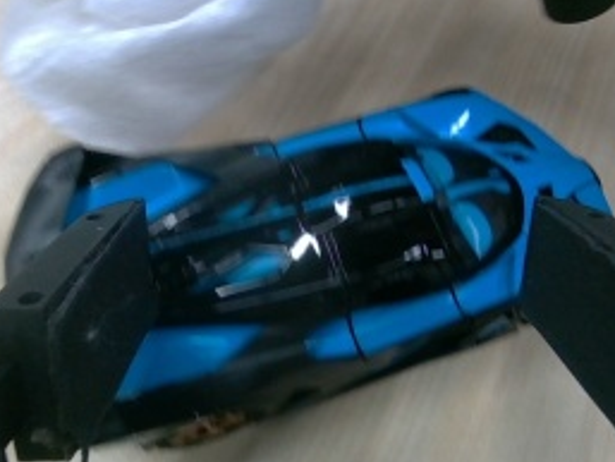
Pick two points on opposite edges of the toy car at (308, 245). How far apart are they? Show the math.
Physical size ≈ 5.8 cm
Edges: (292, 137), (331, 393)
Size in the image = √((331 - 292)² + (393 - 137)²) = 259 px
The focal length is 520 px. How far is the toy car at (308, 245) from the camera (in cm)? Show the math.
Depth = focal length · physical size / size in the image = 520 · 5.8 / 259 = 11.6 cm
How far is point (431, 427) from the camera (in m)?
0.122
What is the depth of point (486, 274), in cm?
11.5
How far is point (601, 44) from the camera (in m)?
0.211
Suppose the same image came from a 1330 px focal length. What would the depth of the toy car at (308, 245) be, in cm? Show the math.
Depth = focal length · physical size / size in the image = 1330 · 5.8 / 259 = 29.8 cm
